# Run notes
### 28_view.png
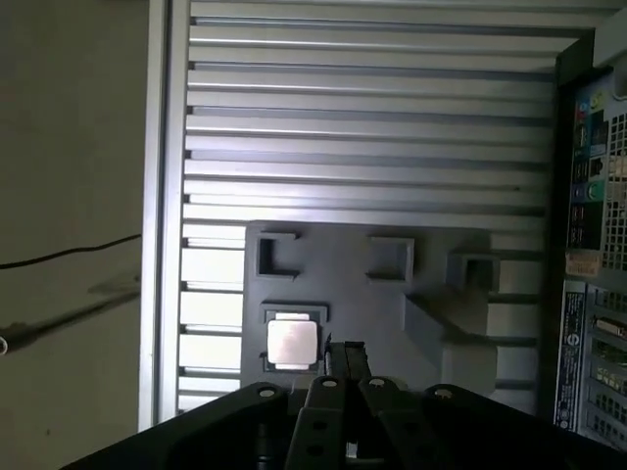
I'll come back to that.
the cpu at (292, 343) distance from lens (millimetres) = 330
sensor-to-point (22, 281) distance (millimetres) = 1180
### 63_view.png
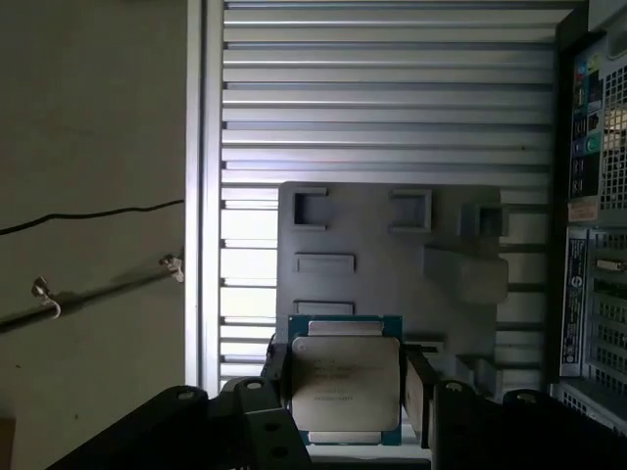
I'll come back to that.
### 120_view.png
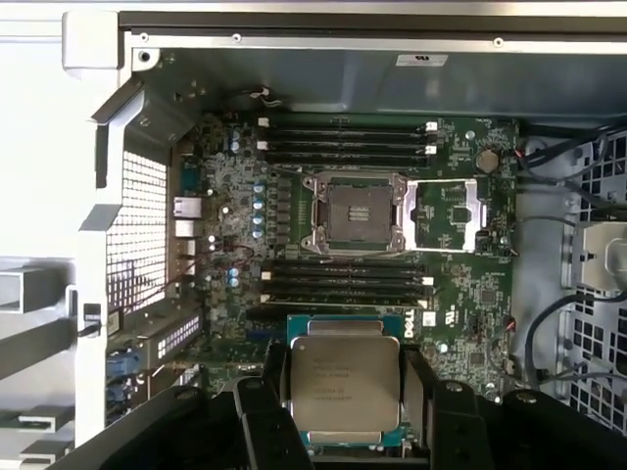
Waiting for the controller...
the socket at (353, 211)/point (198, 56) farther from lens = socket at (353, 211)
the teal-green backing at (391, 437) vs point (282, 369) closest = point (282, 369)
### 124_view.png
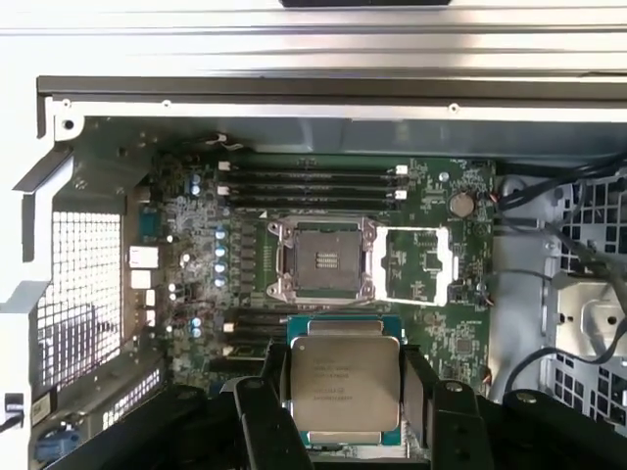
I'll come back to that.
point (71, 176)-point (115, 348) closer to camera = point (71, 176)
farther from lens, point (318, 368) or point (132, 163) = point (132, 163)
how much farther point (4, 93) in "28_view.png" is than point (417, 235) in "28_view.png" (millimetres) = 820
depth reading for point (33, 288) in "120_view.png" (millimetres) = 358
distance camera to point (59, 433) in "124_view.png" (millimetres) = 227
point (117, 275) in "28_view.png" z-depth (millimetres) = 1170
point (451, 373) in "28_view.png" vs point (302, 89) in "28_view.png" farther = point (302, 89) in "28_view.png"
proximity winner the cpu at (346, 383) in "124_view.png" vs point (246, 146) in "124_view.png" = cpu at (346, 383) in "124_view.png"
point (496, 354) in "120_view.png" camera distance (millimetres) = 359
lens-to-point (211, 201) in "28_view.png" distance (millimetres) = 349
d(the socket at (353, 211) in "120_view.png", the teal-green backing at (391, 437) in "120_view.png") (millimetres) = 223
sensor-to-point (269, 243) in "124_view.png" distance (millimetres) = 338
